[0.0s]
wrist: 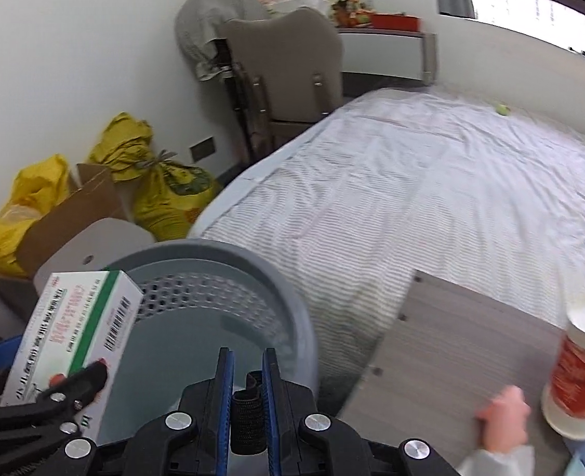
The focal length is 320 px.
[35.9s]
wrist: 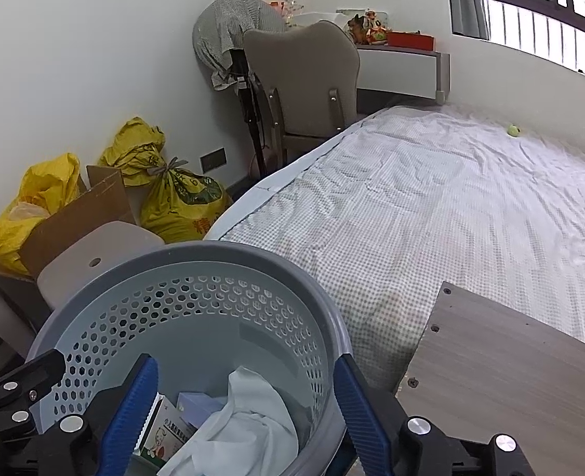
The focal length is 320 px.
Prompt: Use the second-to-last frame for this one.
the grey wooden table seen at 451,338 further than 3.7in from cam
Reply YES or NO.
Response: YES.

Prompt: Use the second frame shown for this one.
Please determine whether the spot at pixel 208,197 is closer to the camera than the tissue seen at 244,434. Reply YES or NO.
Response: NO.

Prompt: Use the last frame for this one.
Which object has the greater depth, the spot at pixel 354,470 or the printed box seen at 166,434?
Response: The printed box seen at 166,434 sits farther back.

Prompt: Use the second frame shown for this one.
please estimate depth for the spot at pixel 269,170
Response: It's 64.0in away.

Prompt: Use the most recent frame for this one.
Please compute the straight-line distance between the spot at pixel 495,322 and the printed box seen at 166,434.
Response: Around 14.3in.

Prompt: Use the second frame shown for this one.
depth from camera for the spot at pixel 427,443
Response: Estimated at 2.6in.

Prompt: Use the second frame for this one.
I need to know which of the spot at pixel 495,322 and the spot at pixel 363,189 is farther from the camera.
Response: The spot at pixel 363,189.

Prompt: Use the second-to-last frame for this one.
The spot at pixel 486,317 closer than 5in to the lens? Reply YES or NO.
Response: NO.

